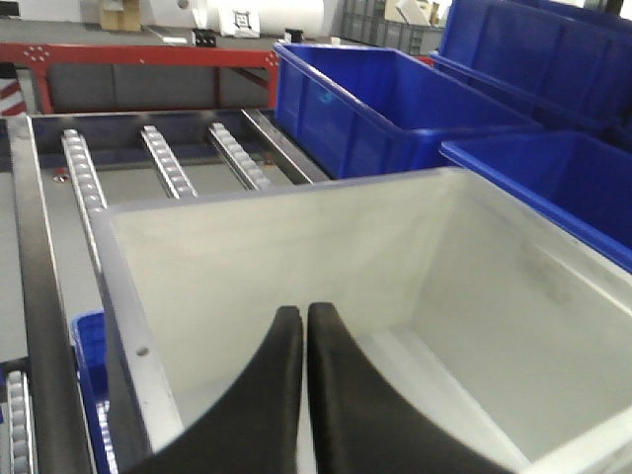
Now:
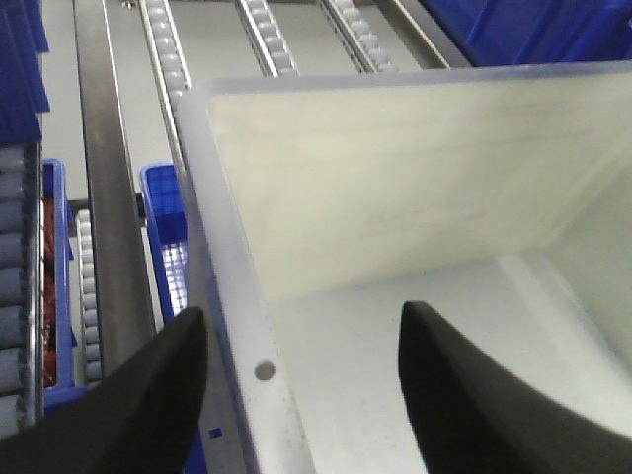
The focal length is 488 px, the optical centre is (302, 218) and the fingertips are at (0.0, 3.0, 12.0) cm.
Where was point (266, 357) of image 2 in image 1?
[143, 345]
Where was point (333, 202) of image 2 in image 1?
[216, 289]
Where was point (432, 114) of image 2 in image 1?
[272, 216]
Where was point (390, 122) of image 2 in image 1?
[245, 224]
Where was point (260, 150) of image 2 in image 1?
[153, 251]
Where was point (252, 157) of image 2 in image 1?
[148, 256]
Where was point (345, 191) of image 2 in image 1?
[223, 278]
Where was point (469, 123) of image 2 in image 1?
[300, 221]
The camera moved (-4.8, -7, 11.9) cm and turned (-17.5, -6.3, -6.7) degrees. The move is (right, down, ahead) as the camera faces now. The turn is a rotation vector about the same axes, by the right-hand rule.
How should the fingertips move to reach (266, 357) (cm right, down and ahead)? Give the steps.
Match in image 1: (143, 345)
Lens distortion: small
Without the rotation = (143, 345) rotated by (17.5, 6.3, 6.7) degrees = (200, 177)
Parallax in y = 177 − 357 = -180 px
Pixels from centre = 177 − 218 = -41 px
Depth = (focal length × move down − pixels from centre × move ahead) ÷ parallax = (488 × (-7) − (-41) × 11.9) ÷ (-180) = (-3416 − (-487.9)) ÷ (-180) = -2928.1 ÷ (-180) = 16.3 cm
Right of the camera = (x − centre x) × depth ÷ focal length = (266 − 302) × 16.3 ÷ 488 = -1.2 cm
Down from the camera = (y − centre y) × depth ÷ focal length = (357 − 218) × 16.3 ÷ 488 = 4.6 cm
Offset = (right, down, depth) − fingertips = (-1.2, 4.6, 16.3) − (0.0, 3.0, 12.0) = (-1.2, 1.6, 4.3) cm
Would the fingertips close on that exact spot? no
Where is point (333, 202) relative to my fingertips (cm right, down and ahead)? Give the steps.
Match in image 1: (216, 289)
Lens distortion: small
Without the rotation = (216, 289) rotated by (17.5, 6.3, 6.7) degrees = (272, 132)
Parallax in y = 132 − 202 = -70 px
Pixels from centre = 132 − 218 = -86 px
Depth = (focal length × move down − pixels from centre × move ahead) ÷ parallax = (488 × (-7) − (-86) × 11.9) ÷ (-70) = (-3416 − (-1023.4)) ÷ (-70) = -2392.6 ÷ (-70) = 34.2 cm
Right of the camera = (x − centre x) × depth ÷ focal length = (333 − 302) × 34.2 ÷ 488 = 2.2 cm
Down from the camera = (y − centre y) × depth ÷ focal length = (202 − 218) × 34.2 ÷ 488 = -1.1 cm
Offset = (right, down, depth) − fingertips = (2.2, -1.1, 34.2) − (0.0, 3.0, 12.0) = (2.2, -4.1, 22.2) cm
Would the fingertips close on that exact spot? no
